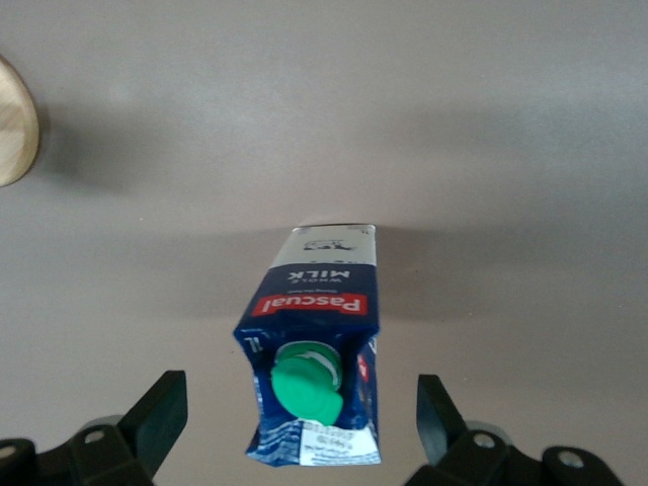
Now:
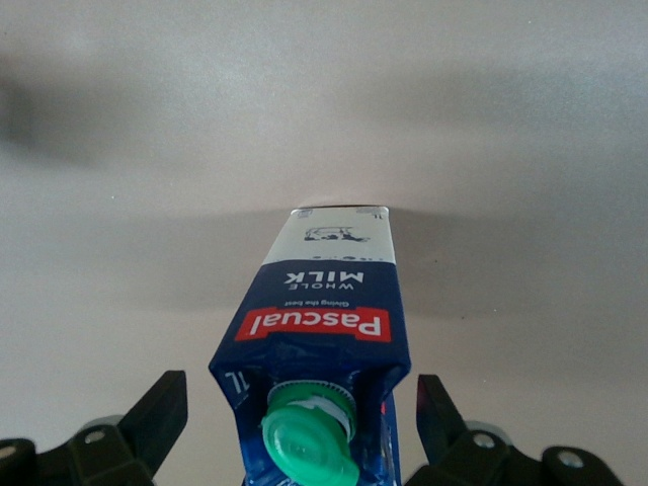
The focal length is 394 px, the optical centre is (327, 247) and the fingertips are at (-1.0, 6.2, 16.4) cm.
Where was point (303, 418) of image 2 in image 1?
[302, 365]
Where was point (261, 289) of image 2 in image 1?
[270, 283]
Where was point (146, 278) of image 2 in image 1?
[162, 289]
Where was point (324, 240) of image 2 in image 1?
[319, 249]
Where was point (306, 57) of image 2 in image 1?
[304, 103]
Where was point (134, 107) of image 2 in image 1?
[162, 145]
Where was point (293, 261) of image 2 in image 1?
[294, 264]
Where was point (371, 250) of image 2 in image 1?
[356, 256]
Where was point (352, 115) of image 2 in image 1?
[344, 149]
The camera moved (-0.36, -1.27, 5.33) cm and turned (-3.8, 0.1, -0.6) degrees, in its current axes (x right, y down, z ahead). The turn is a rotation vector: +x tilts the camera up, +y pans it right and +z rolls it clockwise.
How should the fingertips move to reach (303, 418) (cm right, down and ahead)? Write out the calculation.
Same point in image 1: (302, 365)
Lens distortion: small
With the camera's turn undone = (302, 365) rotated by (3.8, -0.1, 0.6) degrees = (301, 337)
Parallax in y = 337 − 418 = -81 px
Pixels from centre = 337 − 247 = 90 px
Depth = (focal length × move down − pixels from centre × move ahead) / parallax = (394 × (-1.27) − 90 × 5.33) / (-81) = (-500.38 − 479.7) / (-81) = -980.08 / (-81) = 12.1 cm
Right of the camera = (x − centre x) × depth / focal length = (303 − 327) × 12.1 / 394 = -0.7 cm
Down from the camera = (y − centre y) × depth / focal length = (418 − 247) × 12.1 / 394 = 5.3 cm
From the fingertips = (right, down, depth) − fingertips = (-0.7, 5.3, 12.1) − (-1.0, 6.2, 16.4) = (0.3, -0.9, -4.3) cm
Between the fingers? maybe
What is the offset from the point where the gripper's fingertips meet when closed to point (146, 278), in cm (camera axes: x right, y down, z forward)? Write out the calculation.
Same point in image 1: (162, 289)
Lens distortion: small
With the camera's turn undone = (162, 289) rotated by (3.8, -0.1, 0.6) degrees = (162, 261)
Parallax in y = 261 − 278 = -17 px
Pixels from centre = 261 − 247 = 14 px
Depth = (focal length × move down − pixels from centre × move ahead) / parallax = (394 × (-1.27) − 14 × 5.33) / (-17) = (-500.38 − 74.62) / (-17) = -575 / (-17) = 33.8 cm
Right of the camera = (x − centre x) × depth / focal length = (146 − 327) × 33.8 / 394 = -15.5 cm
Down from the camera = (y − centre y) × depth / focal length = (278 − 247) × 33.8 / 394 = 2.7 cm
From the fingertips = (right, down, depth) − fingertips = (-15.5, 2.7, 33.8) − (-1.0, 6.2, 16.4) = (-14.5, -3.5, 17.4) cm
Between the fingers? no
